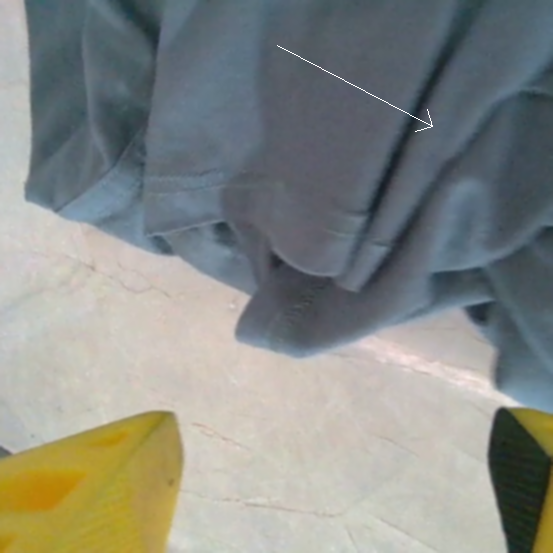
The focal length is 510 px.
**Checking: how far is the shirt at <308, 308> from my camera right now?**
The shirt at <308, 308> sits about 6.4in away.

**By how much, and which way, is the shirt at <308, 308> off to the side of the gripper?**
Around 0.3in to the left.

